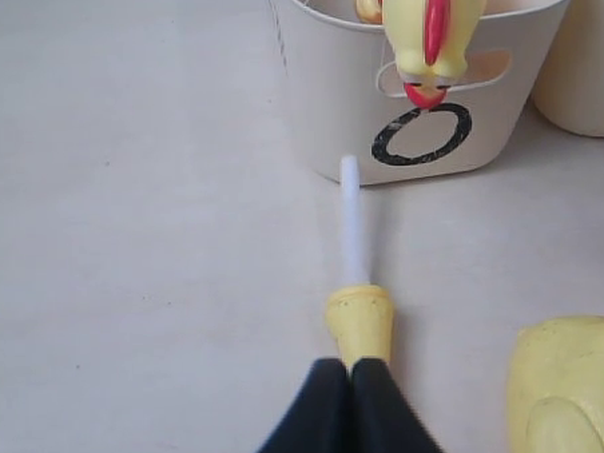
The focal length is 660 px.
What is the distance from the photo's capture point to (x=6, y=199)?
0.455 meters

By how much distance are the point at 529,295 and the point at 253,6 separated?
0.350 meters

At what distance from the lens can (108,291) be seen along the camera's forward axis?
0.412 m

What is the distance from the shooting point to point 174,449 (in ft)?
1.159

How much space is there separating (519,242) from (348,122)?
5.60 inches

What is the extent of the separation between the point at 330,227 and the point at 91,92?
221 millimetres

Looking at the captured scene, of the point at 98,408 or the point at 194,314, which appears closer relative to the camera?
the point at 98,408

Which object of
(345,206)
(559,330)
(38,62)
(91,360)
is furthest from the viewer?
(38,62)

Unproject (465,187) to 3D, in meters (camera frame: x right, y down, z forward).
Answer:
(0.116, -0.027, 0.459)

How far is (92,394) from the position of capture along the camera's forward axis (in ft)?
1.222

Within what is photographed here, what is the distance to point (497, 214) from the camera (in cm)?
44.4

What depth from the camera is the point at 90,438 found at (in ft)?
1.175

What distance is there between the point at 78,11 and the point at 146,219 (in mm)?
238

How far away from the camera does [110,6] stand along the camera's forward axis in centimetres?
58.3

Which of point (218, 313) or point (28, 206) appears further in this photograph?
point (28, 206)

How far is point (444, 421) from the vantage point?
359 millimetres

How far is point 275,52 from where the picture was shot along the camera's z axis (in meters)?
0.547

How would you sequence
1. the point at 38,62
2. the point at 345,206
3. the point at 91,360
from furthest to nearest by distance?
the point at 38,62 > the point at 345,206 > the point at 91,360

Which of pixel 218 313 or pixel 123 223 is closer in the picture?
pixel 218 313

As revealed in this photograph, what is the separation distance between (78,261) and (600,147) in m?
0.375

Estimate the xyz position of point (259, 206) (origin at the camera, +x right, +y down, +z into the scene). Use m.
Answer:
(-0.029, -0.014, 0.451)

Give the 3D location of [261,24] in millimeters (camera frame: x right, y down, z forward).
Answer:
(-34, -173, 569)

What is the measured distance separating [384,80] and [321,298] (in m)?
0.137
